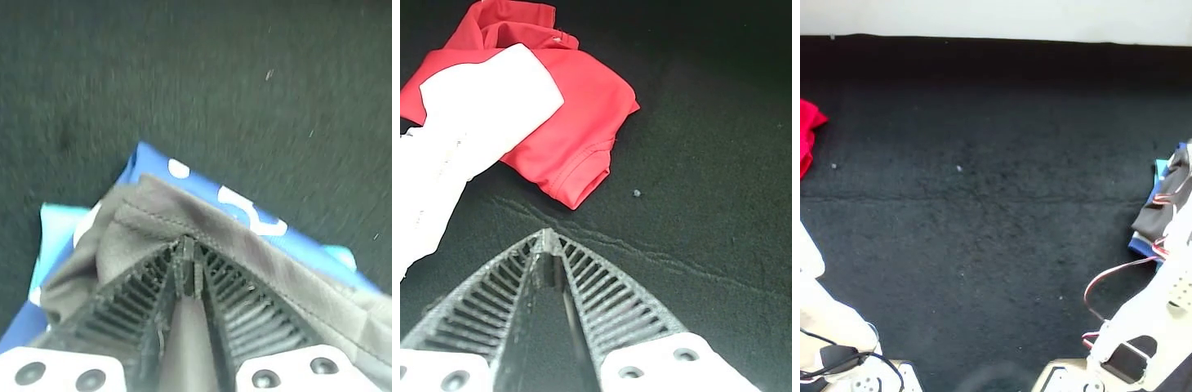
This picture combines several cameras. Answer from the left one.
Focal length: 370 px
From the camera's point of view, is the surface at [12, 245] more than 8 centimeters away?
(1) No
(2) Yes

2

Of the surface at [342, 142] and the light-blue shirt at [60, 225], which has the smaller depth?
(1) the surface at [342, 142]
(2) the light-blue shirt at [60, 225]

2

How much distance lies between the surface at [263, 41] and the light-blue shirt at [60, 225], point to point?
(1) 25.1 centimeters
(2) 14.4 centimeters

2

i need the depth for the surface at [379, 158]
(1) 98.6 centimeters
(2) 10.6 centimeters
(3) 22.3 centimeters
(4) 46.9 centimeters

3

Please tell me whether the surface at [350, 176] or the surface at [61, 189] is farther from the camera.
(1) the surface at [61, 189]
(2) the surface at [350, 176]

2

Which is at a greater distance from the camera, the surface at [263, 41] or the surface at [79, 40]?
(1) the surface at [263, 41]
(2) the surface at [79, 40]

1

